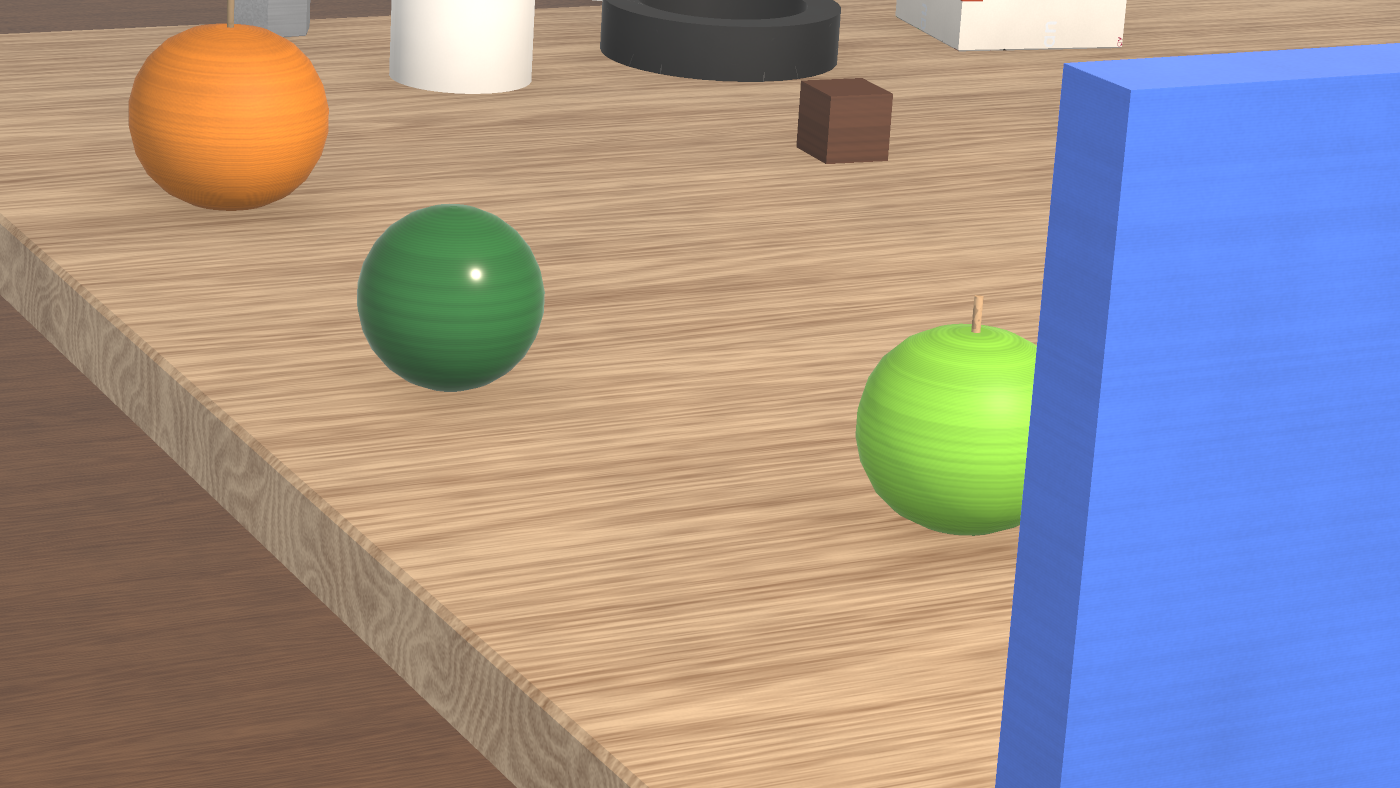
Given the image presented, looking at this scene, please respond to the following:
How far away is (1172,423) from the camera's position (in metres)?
0.583

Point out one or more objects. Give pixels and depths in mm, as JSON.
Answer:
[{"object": "block", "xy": [844, 120], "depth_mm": 1326}, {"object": "ball", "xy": [450, 297], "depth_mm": 1000}]

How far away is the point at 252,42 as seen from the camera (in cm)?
118.9

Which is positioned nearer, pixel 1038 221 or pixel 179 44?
pixel 179 44

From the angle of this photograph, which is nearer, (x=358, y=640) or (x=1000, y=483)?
(x=1000, y=483)

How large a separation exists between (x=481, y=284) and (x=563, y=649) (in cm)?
18.6

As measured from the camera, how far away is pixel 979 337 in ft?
3.038

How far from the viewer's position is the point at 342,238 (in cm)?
118.8

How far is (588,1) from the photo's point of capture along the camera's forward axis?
15.578 ft

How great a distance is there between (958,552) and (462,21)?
0.535 m

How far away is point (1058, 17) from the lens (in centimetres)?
155.3

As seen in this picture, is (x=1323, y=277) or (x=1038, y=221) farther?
(x=1038, y=221)

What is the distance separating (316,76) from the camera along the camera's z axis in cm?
120.5

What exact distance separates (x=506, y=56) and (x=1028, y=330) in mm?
356

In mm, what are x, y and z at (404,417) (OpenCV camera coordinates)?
(-88, 7, 1008)

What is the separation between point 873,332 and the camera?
1119 mm

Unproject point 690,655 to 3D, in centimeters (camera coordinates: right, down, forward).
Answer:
(-0.2, 6.5, 84.7)

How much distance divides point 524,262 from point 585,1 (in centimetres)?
376.7
